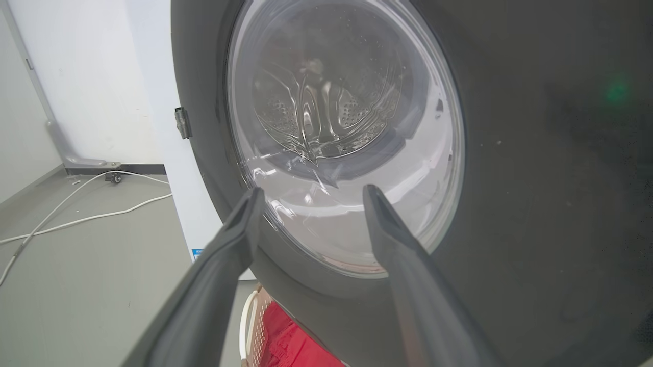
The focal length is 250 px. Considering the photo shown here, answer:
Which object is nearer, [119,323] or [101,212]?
[119,323]

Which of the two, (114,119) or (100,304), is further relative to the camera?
(114,119)

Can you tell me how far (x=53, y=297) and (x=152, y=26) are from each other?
2.335ft

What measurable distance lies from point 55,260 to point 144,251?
0.782ft

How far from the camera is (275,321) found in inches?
19.95

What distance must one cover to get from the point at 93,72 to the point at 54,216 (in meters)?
0.521

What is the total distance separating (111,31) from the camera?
0.782 meters

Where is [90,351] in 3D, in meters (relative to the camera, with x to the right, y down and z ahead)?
(-0.489, 0.366, 0.486)

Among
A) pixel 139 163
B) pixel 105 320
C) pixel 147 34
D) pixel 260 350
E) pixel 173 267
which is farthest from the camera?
pixel 139 163

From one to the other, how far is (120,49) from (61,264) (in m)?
0.695

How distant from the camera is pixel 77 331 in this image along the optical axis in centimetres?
51.7

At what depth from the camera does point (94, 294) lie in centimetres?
59.5

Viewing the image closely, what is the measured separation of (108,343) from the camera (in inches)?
19.83

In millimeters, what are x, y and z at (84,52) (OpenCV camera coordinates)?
(-813, -418, 803)

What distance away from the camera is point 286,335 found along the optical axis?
466 millimetres

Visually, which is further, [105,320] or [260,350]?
[105,320]

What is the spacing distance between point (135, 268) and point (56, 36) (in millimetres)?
809

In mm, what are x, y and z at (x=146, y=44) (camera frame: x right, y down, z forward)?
(-256, -189, 348)

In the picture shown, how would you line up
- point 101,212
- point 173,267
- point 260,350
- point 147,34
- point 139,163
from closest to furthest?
point 147,34
point 260,350
point 173,267
point 101,212
point 139,163

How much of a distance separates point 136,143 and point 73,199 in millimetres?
301

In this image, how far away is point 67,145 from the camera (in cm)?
96.0

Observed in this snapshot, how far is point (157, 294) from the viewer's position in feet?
1.998

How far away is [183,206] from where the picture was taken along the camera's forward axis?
49.7cm
